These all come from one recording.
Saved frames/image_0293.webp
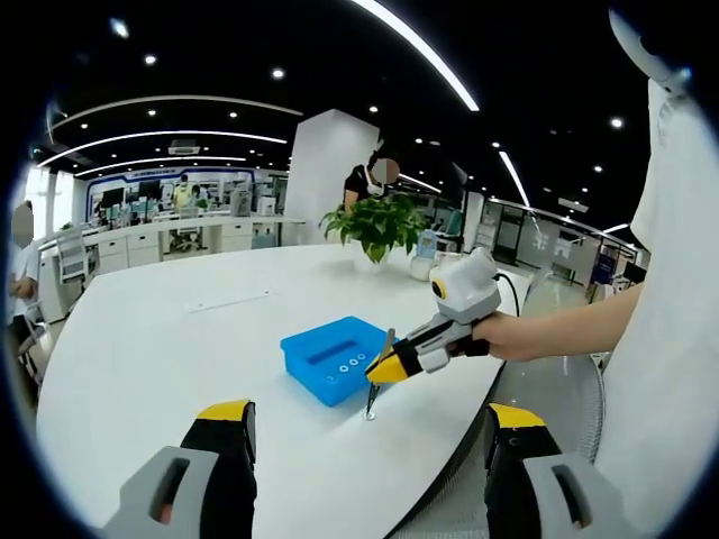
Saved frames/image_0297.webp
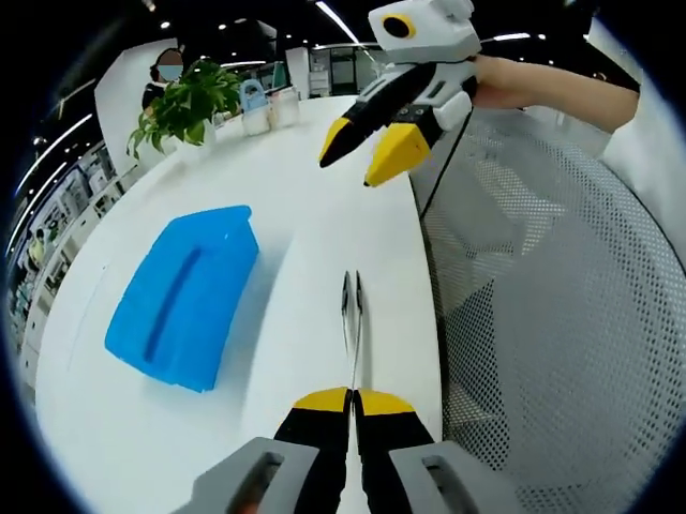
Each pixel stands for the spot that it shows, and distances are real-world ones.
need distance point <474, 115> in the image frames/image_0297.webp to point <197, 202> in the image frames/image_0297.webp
46.1 cm
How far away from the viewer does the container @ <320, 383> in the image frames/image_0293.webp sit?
28.3 cm
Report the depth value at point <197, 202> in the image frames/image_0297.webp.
32.2 cm
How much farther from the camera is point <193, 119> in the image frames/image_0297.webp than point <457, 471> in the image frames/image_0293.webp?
14.3 cm
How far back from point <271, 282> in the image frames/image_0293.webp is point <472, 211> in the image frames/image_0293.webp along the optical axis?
507.2 cm
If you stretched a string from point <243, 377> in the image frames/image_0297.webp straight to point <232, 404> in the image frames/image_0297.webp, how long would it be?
2.4 cm
